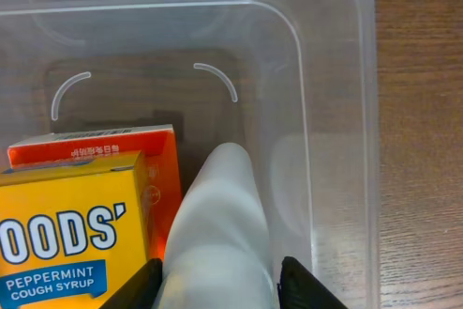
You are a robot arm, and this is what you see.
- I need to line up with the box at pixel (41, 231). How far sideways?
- left by 0.050 m
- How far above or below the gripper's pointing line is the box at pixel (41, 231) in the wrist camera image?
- up by 0.019 m
